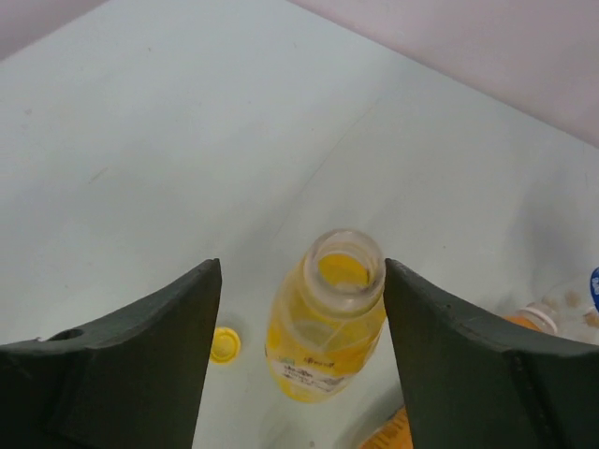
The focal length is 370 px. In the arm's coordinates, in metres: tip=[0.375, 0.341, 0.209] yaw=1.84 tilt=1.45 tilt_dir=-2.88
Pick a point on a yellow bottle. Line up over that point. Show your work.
Yellow bottle: at (327, 327)
Spot straight below the gripper: (299, 364)
Gap right in the image ≈ 0.010 m
Gap up in the image ≈ -0.025 m, ignoring height (the point only appears above the landing spot because of the viewpoint)
Image right, in the arm's axes = (cos(yaw), sin(yaw)) = (cos(1.84), sin(1.84)) = (-0.266, 0.964)
Image up, in the arm's axes = (-sin(yaw), cos(yaw)) = (-0.964, -0.266)
Move = gap right · image right + gap up · image up = 0.010 · (-0.266, 0.964) + (-0.025) · (-0.964, -0.266) = (0.021, 0.016) m
New position = tip + move = (0.375, 0.341) + (0.021, 0.016) = (0.396, 0.357) m
Distance to move = √(0.021² + 0.016²) = 0.026 m
Lined up already (within 0.02 m)? 0.026 ≥ 0.02, so no
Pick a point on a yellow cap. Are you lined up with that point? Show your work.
Yellow cap: at (223, 344)
Spot straight below the gripper: (299, 364)
Gap right in the image ≈ -0.066 m
Gap up in the image ≈ 0.015 m
Image right, in the arm's axes = (cos(yaw), sin(yaw)) = (cos(1.84), sin(1.84)) = (-0.266, 0.964)
Image up, in the arm's axes = (-sin(yaw), cos(yaw)) = (-0.964, -0.266)
Move = gap right · image right + gap up · image up = -0.066 · (-0.266, 0.964) + 0.015 · (-0.964, -0.266) = (0.003, -0.068) m
New position = tip + move = (0.375, 0.341) + (0.003, -0.068) = (0.378, 0.273) m
Distance to move = √(0.003² + (-0.068)²) = 0.068 m
Lined up (within 0.02 m)? 0.068 ≥ 0.02, so no
